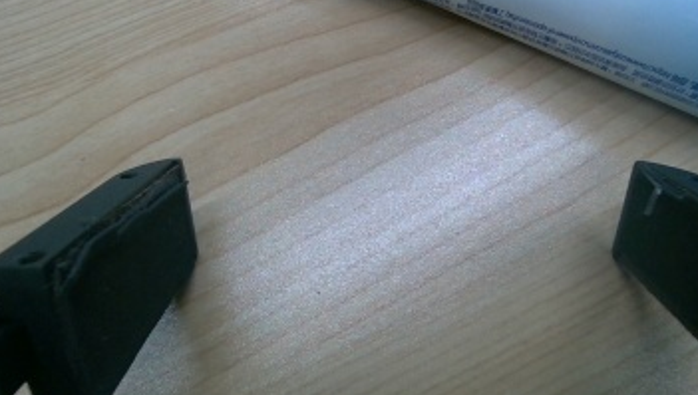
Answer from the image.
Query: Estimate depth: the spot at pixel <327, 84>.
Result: The spot at pixel <327, 84> sits about 115 millimeters away.
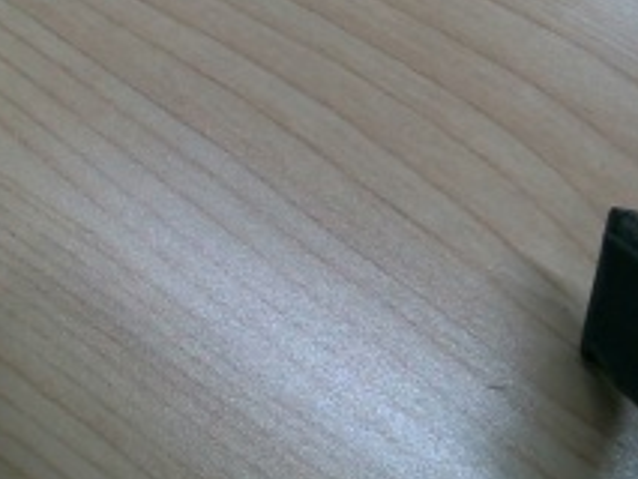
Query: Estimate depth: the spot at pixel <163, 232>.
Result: The spot at pixel <163, 232> sits about 103 millimeters away.
